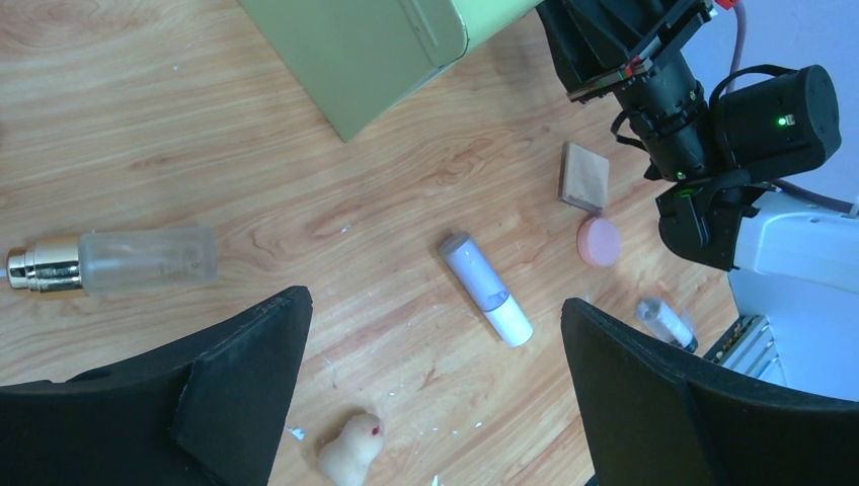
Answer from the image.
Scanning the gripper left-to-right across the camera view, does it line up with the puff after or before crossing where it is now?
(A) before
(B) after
B
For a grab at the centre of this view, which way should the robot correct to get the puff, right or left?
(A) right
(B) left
A
